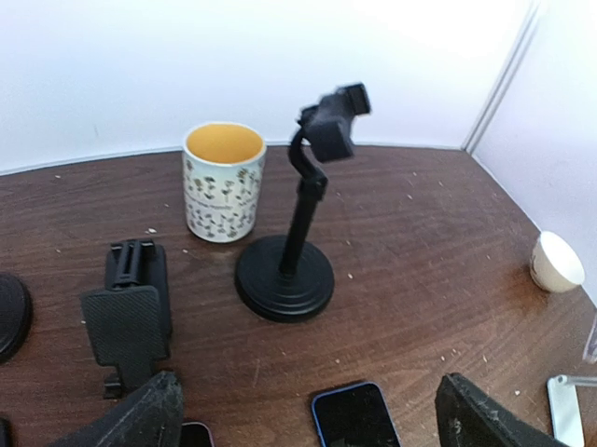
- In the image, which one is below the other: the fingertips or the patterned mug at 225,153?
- the fingertips
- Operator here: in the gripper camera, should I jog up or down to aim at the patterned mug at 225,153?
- up
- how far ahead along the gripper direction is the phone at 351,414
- about 10.1 centimeters
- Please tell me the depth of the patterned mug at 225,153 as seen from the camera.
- about 35.2 centimeters
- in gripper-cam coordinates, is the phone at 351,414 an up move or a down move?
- down
